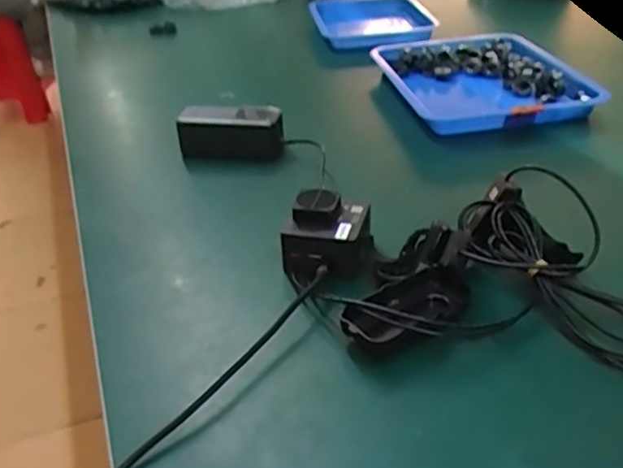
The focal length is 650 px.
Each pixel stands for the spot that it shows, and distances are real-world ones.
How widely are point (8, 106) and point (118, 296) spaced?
5.403 feet

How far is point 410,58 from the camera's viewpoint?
1.03 metres

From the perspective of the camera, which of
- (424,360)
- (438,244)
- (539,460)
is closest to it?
(539,460)

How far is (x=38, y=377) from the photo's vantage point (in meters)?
1.52

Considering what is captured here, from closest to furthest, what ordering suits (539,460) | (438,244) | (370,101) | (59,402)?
(539,460), (438,244), (370,101), (59,402)

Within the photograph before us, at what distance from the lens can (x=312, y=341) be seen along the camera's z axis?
1.761 feet

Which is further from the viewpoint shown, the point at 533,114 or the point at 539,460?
the point at 533,114

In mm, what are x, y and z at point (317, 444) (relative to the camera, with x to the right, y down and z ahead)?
(4, 144, 444)

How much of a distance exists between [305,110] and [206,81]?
0.622 feet

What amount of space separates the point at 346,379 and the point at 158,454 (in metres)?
0.15

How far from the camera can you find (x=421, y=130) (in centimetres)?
85.3

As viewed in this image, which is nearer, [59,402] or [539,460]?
[539,460]

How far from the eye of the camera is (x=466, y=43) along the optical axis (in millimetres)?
1049

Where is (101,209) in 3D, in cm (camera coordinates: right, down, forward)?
(-22.1, -2.6, 67.8)

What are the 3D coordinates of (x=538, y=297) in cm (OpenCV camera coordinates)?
(18.9, 5.3, 53.7)

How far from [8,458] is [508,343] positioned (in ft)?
3.69

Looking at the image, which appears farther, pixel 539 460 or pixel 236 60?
pixel 236 60

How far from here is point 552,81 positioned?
899 mm

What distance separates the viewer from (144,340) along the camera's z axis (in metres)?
0.54

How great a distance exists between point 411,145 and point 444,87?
0.20 m

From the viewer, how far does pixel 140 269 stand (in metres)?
0.61

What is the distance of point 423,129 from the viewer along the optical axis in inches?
33.53

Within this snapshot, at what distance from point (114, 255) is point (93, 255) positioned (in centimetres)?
2.1
